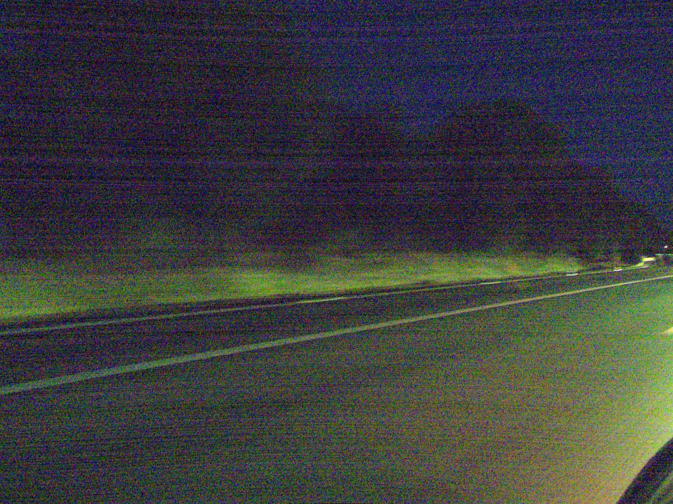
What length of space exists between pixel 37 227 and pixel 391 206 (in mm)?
16727

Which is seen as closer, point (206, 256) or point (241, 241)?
point (206, 256)

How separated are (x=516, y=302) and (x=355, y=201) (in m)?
15.6

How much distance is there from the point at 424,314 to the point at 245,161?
31.2 ft

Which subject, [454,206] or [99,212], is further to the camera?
[454,206]

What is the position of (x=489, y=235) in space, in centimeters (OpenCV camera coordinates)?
(1075, -112, 2941)

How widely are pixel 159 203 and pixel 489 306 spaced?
10845mm

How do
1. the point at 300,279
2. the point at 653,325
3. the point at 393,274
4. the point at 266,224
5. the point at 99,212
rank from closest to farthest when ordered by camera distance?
the point at 653,325 < the point at 99,212 < the point at 300,279 < the point at 266,224 < the point at 393,274

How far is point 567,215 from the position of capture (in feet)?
127

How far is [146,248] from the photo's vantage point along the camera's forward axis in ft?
46.6

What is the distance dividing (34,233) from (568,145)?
4507 cm

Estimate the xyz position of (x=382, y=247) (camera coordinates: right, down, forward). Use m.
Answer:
(2.48, -0.23, 22.77)

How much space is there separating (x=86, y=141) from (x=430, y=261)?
1746 cm

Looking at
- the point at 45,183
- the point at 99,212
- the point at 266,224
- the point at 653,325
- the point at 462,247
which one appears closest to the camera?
the point at 653,325

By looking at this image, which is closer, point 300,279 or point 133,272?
point 133,272

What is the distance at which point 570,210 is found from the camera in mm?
38253

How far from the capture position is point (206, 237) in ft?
53.6

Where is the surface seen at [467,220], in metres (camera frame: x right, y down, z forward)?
(9.35, -2.17, 29.89)

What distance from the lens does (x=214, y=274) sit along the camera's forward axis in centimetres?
1439

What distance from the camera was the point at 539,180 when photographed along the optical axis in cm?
3787

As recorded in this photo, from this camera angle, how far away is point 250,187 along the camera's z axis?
14.7 metres

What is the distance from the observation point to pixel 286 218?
1917 centimetres

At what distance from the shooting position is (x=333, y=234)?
20234mm
